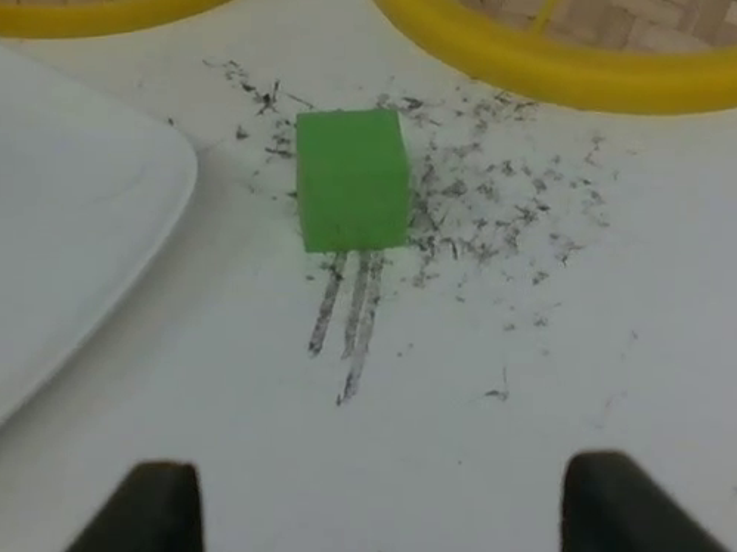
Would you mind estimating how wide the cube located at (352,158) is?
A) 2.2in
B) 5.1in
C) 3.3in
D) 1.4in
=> D
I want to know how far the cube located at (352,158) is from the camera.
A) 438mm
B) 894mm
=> A
